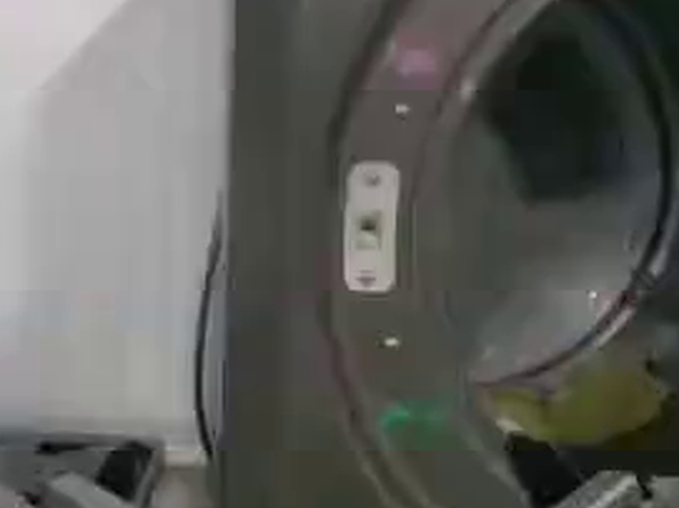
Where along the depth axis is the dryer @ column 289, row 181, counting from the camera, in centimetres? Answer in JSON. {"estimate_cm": 3.3}
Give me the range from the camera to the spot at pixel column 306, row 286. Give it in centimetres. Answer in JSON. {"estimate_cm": 3.4}
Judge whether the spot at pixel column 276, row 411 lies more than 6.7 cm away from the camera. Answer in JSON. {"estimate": false}
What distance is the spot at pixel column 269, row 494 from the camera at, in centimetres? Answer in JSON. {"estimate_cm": 3.5}
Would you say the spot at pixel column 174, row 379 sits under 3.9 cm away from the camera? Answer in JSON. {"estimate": false}
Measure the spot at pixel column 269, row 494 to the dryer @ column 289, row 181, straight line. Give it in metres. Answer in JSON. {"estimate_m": 0.013}
